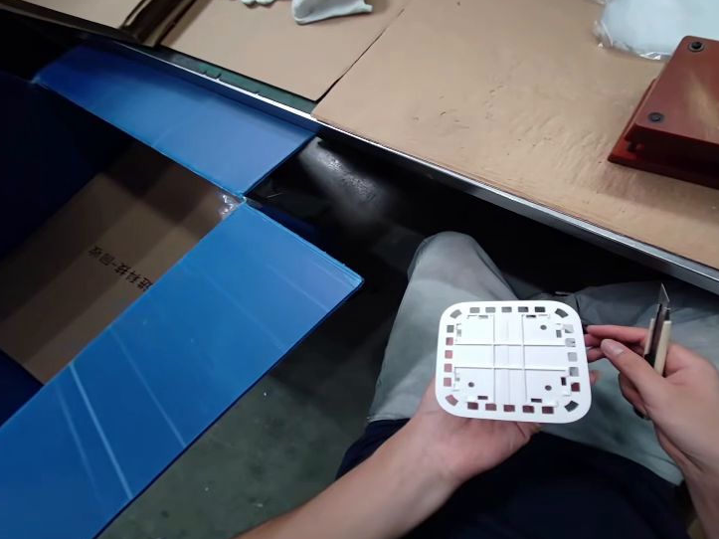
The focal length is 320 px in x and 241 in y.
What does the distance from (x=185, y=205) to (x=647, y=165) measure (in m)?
0.720

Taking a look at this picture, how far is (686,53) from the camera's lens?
0.593 ft

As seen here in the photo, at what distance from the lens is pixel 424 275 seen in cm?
49.9

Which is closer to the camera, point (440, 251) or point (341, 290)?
point (341, 290)

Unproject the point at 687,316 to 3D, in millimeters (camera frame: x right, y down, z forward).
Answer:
(395, 80, 292)

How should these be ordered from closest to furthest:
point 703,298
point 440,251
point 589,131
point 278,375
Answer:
1. point 589,131
2. point 703,298
3. point 440,251
4. point 278,375

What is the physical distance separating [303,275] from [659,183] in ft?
1.193

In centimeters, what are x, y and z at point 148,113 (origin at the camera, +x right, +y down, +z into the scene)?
(-26.1, -27.5, 52.8)

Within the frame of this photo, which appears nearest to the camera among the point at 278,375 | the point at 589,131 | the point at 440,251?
the point at 589,131

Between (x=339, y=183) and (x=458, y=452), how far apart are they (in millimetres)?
1102

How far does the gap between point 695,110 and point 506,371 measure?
0.289m

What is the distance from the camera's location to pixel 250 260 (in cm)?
39.6

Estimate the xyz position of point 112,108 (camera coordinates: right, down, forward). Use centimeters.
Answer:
(-31.3, -29.0, 55.4)

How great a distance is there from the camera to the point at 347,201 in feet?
3.710

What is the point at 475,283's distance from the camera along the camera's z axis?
462mm

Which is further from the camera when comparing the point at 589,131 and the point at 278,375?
the point at 278,375

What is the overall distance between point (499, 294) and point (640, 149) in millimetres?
304

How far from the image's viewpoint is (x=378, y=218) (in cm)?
109.8

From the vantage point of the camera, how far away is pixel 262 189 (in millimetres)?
1248

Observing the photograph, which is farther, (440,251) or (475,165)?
(440,251)

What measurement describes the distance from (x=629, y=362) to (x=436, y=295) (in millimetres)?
276

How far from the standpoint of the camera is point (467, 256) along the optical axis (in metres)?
0.509

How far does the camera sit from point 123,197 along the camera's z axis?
0.771 meters
